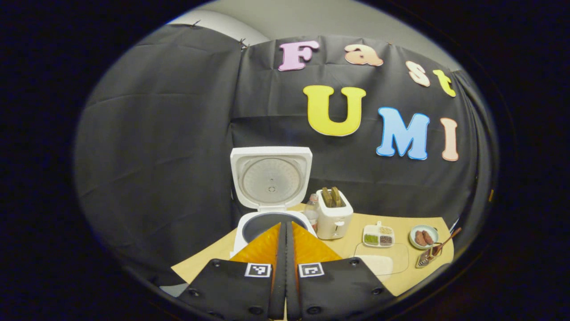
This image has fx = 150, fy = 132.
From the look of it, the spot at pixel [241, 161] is 44 centimeters from the camera.
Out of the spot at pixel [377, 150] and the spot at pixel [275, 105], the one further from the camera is the spot at pixel [275, 105].
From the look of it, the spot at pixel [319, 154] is 85 centimeters from the camera.
